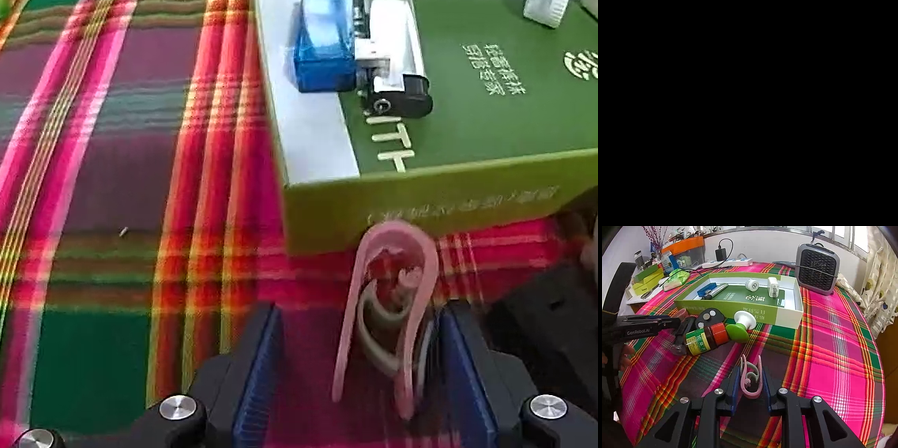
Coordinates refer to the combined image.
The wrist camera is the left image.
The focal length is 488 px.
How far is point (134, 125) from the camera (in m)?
0.164
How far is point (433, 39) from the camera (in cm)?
20.1
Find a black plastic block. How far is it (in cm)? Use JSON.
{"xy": [564, 340], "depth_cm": 10.9}
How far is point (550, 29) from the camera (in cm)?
21.7
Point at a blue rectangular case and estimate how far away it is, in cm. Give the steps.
Position in the image: (324, 35)
Edge pixels: (293, 40), (355, 37)
Apparent size = √((355 − 293)² + (40 − 37)²) = 62 px
Real size ≈ 2.2 cm
Depth = focal length × real size ÷ apparent size = 488 × 2.2 ÷ 62 = 17.3 cm
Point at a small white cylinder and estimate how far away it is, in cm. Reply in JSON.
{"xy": [549, 0], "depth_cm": 20.1}
